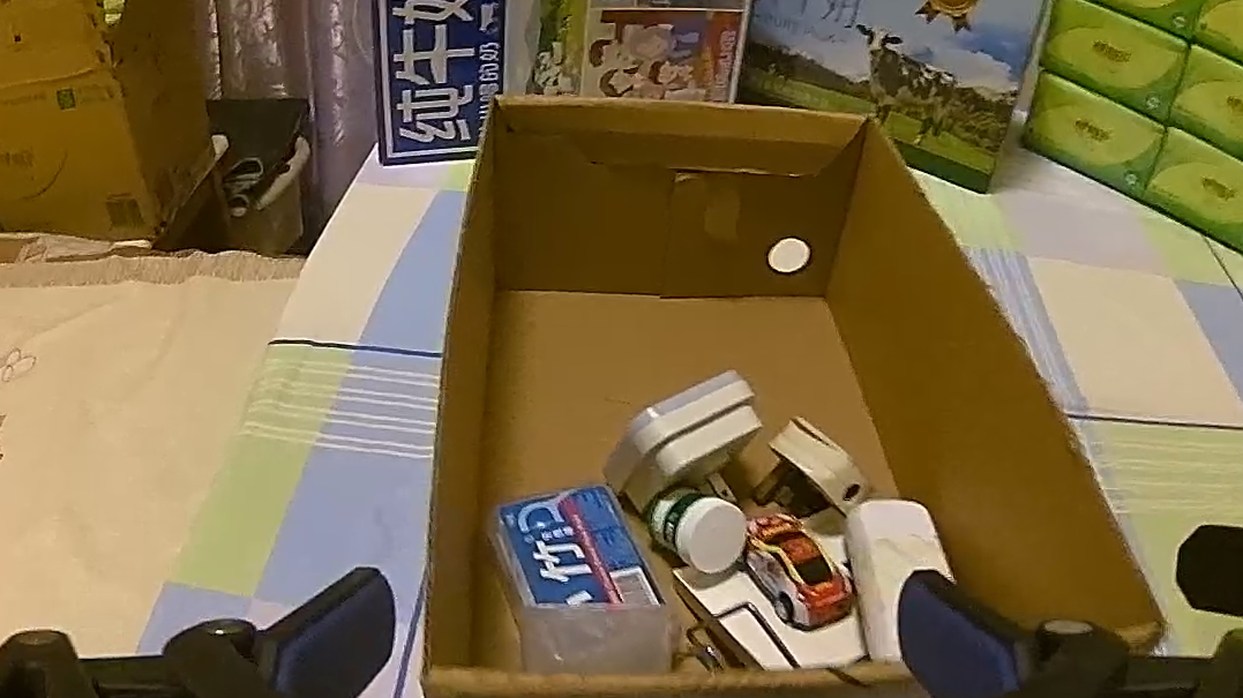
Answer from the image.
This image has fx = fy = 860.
Prompt: The red toy car less wide than 10 millimeters? True or false?
Response: False

Prompt: I'm trying to tell which is farther from the camera, the cardboard box at x=621, y=230 or the red toy car.
Response: The cardboard box

